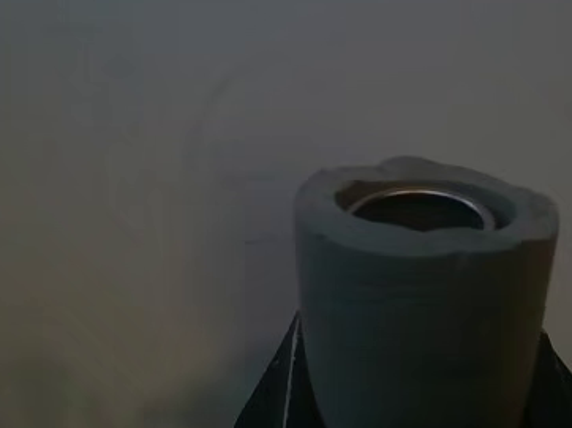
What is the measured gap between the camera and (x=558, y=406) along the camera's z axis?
0.229ft

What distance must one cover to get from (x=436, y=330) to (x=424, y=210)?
0.023 meters

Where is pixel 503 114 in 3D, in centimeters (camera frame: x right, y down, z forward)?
(7.4, -3.4, 21.1)

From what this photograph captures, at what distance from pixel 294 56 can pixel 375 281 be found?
19.7cm

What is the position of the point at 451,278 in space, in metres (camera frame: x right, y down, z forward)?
(0.015, 0.006, 0.059)

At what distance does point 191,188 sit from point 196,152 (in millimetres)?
18

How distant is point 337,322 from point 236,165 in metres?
0.214

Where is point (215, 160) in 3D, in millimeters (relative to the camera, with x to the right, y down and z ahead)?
(-30, -24, 281)

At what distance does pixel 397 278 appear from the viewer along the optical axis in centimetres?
6.0

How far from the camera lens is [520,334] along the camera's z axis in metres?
0.066

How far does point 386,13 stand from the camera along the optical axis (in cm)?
22.3

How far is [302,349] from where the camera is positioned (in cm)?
7.7

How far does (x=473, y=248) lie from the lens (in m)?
0.060

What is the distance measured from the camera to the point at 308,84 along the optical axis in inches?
9.72

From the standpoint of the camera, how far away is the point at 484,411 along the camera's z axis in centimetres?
6.5

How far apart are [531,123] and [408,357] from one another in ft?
0.544

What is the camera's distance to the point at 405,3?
0.718 ft
